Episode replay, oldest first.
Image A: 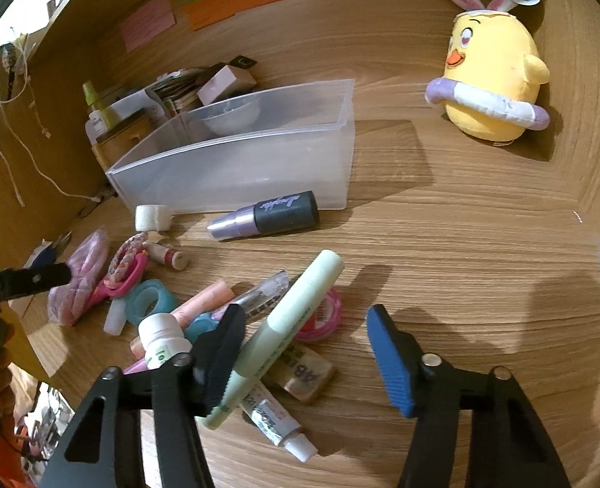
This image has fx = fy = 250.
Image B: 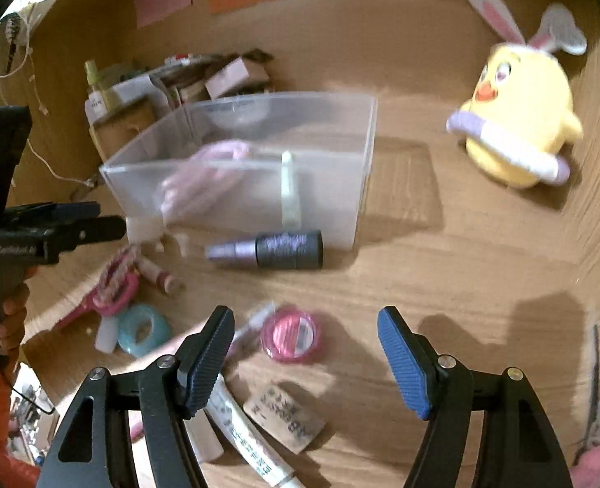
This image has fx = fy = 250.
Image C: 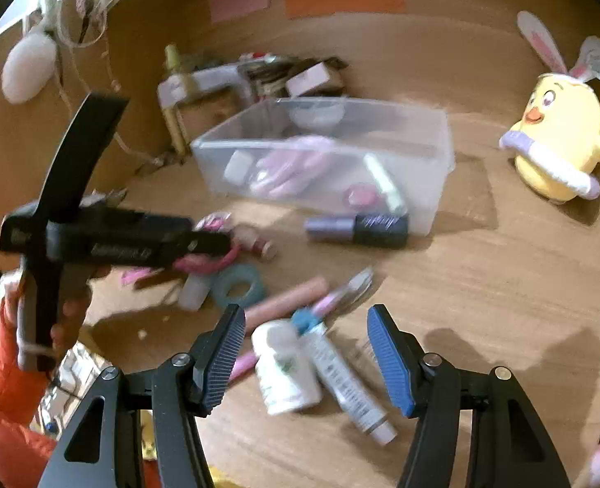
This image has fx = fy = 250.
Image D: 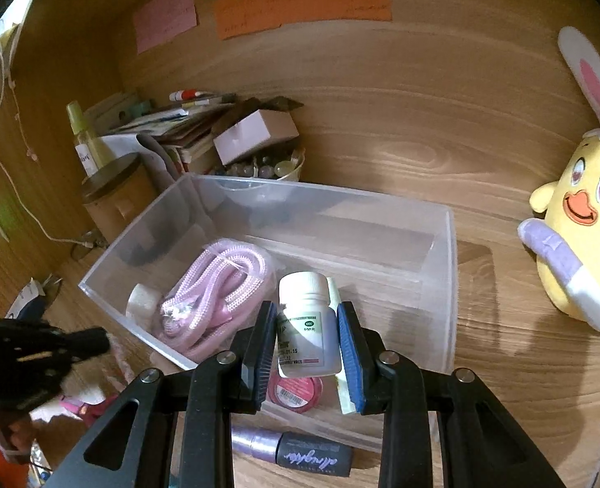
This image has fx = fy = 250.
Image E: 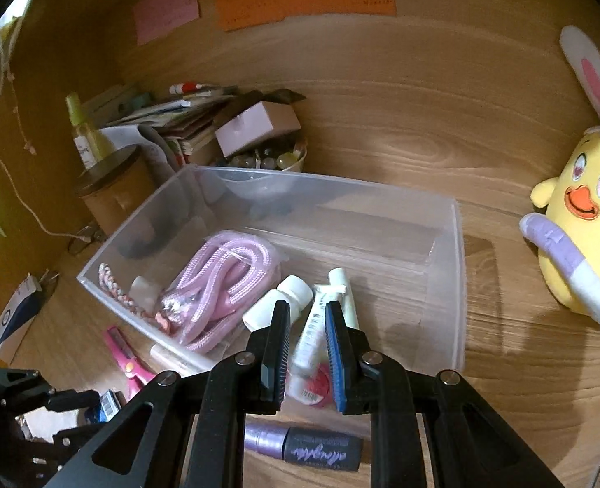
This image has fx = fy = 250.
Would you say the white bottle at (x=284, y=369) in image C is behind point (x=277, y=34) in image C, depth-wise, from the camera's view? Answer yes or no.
No
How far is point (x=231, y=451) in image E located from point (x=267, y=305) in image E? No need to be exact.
5 inches
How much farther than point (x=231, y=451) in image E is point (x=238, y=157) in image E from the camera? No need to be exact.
8 inches
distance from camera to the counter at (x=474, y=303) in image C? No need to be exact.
6 inches
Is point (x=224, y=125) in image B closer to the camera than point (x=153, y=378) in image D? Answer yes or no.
No
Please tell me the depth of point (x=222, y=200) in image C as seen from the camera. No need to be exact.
12 inches
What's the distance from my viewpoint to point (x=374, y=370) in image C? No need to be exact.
5 inches
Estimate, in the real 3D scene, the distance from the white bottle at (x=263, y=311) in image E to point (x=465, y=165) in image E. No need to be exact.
10 inches
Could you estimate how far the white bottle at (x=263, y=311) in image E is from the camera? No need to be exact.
6 inches
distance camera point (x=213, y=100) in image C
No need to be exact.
12 inches
